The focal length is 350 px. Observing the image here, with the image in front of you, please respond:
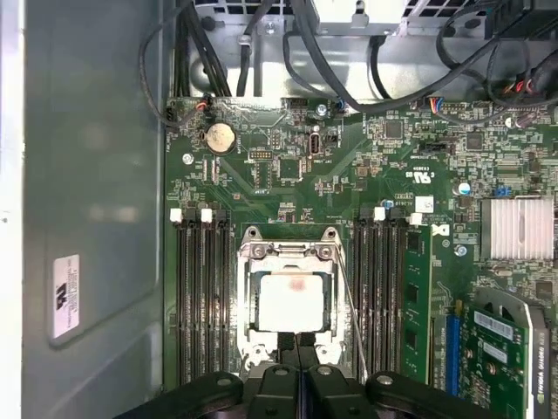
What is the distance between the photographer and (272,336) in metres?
0.238

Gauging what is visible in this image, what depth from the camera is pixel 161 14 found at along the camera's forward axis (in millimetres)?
239

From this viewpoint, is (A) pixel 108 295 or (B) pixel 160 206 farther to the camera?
(B) pixel 160 206

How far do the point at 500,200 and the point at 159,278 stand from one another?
0.244 metres

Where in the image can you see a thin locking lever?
[350,306]

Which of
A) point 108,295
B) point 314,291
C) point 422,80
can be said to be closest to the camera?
point 108,295

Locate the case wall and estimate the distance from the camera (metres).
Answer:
(87, 218), 0.151 metres

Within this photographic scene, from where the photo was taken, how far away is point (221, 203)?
0.246 metres

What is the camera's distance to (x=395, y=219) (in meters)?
0.233

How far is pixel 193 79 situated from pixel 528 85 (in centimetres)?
24.0

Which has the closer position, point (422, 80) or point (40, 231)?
point (40, 231)

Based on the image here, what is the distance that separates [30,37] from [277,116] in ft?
0.532

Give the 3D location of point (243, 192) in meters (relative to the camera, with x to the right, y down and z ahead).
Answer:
(-0.023, -0.015, 0.246)

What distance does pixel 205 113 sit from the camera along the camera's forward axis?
0.795 ft

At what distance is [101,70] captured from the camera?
0.159 metres

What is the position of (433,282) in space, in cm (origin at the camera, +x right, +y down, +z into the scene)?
(11.2, 4.9, 24.6)

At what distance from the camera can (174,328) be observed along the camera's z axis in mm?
245

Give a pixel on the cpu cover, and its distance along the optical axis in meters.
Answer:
[288,253], 0.240 meters

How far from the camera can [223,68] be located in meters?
0.263

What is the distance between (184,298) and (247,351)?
0.058 meters
